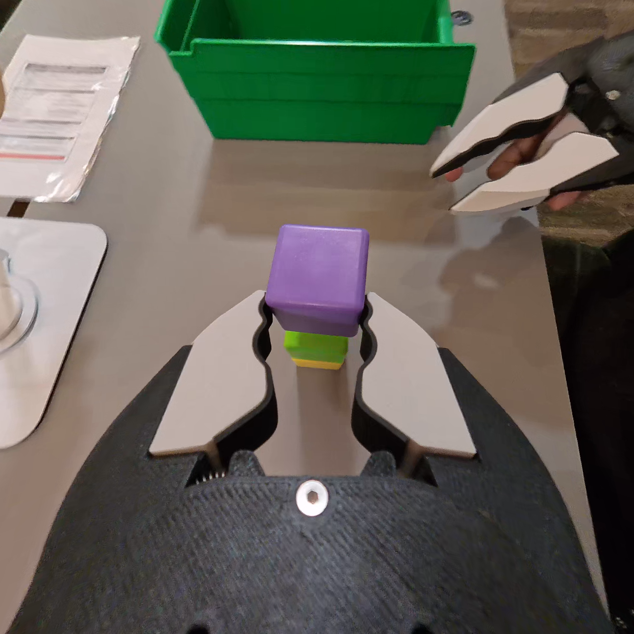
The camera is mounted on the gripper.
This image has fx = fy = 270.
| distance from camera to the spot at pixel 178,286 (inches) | 10.9 |
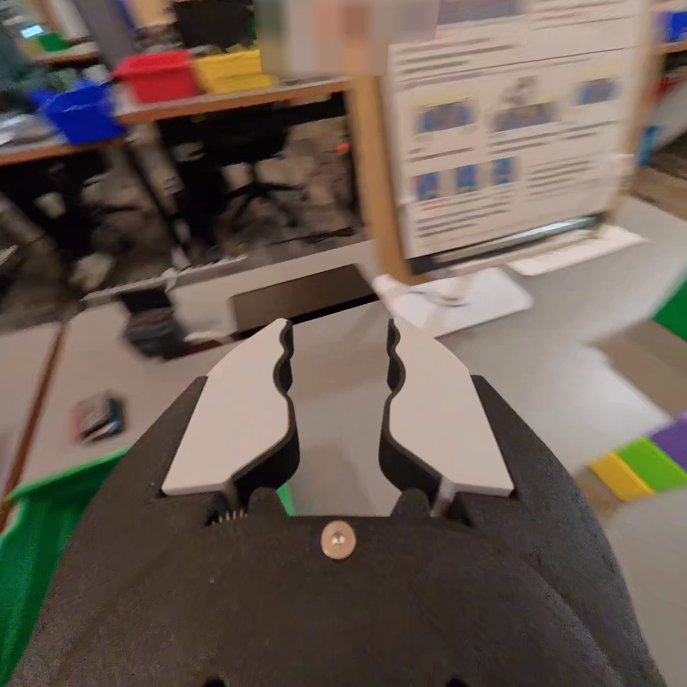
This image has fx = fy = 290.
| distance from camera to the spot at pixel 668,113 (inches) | 85.1 |
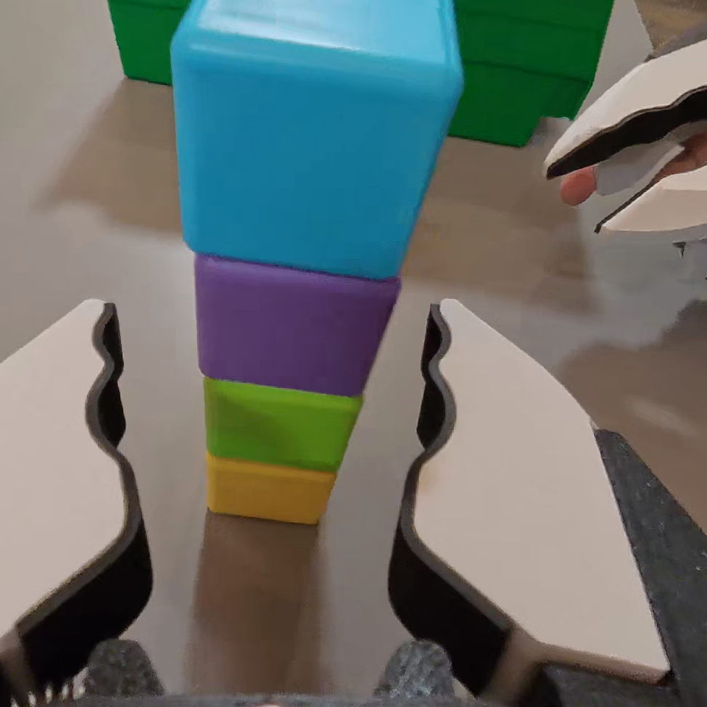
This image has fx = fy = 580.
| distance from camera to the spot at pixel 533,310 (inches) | 11.9 |
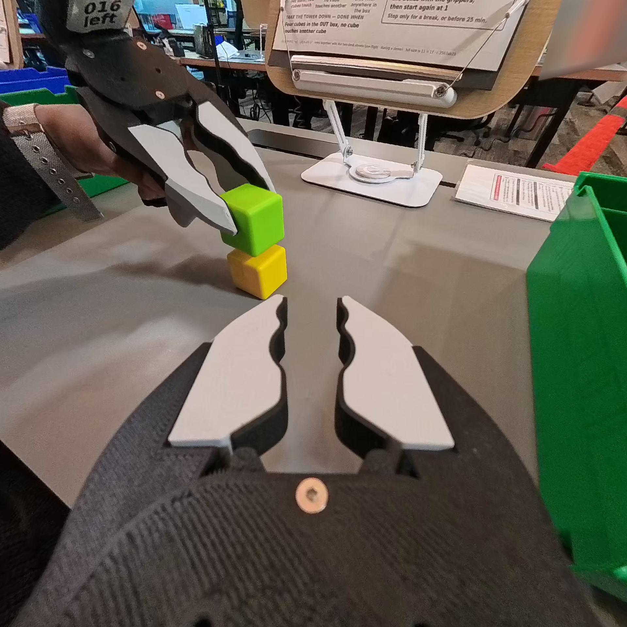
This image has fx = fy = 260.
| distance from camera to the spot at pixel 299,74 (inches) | 13.8 |
